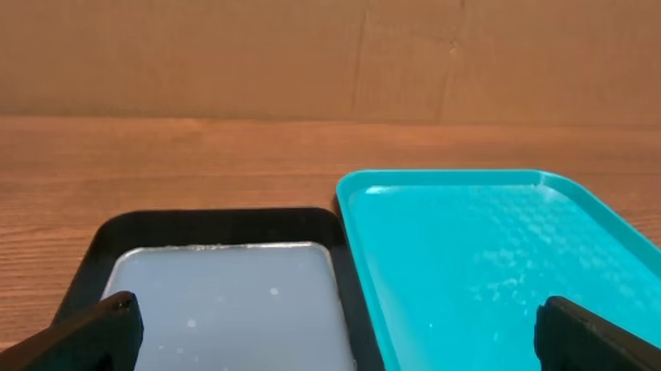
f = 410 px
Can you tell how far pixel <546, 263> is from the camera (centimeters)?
37.4 centimeters

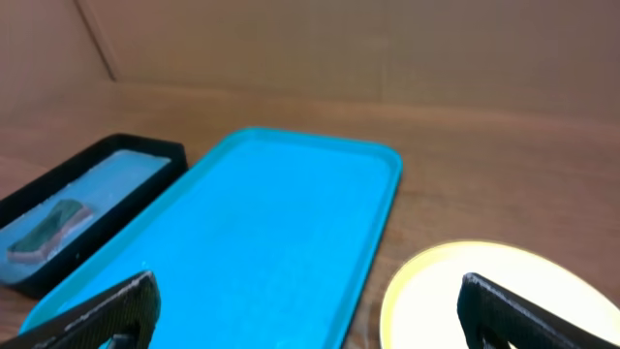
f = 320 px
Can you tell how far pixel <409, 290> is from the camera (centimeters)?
27.6 centimeters

